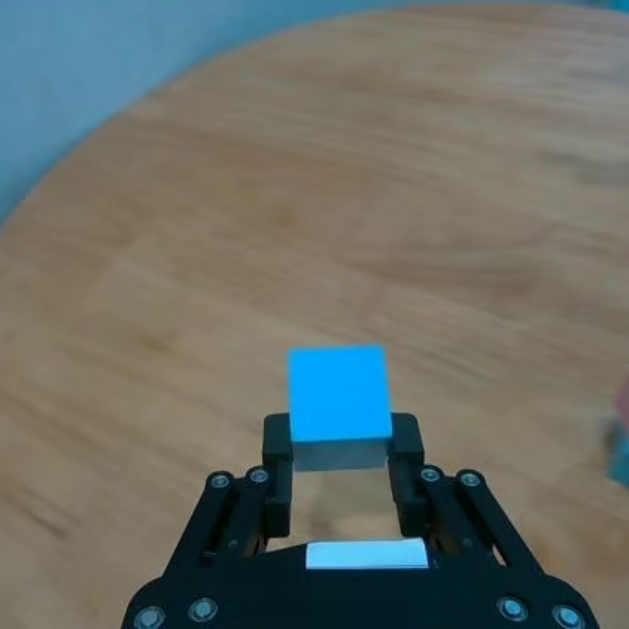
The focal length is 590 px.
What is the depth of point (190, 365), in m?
0.317
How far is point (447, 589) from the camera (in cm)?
9.8
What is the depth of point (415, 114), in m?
0.415
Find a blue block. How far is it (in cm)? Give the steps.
Position in the image: (339, 398)
Endpoints: (336, 347), (343, 469)
Apparent size = √((343 − 336)² + (469 − 347)²) = 122 px
True size ≈ 3.6 cm
Distance = focal length × true size ÷ apparent size = 590 × 3.6 ÷ 122 = 17.4 cm
